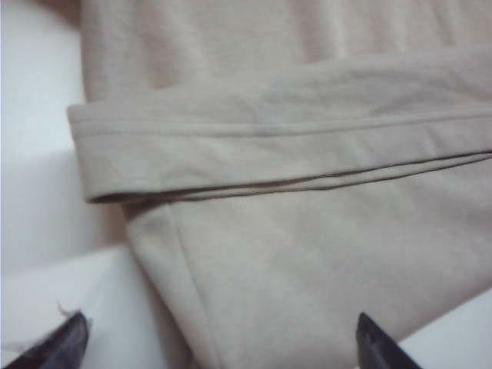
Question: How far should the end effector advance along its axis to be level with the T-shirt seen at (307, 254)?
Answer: Approx. 0.051 meters

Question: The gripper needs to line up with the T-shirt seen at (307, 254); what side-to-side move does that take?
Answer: 0.032 meters right

